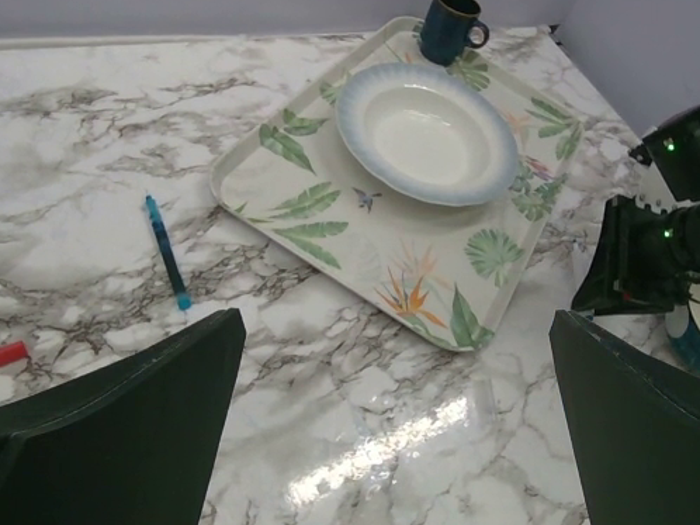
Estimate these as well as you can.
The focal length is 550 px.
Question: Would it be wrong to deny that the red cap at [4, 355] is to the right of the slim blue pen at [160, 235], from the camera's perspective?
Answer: no

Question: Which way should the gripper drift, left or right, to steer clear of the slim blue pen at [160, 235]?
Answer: right

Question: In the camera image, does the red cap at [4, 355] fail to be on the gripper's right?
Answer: yes

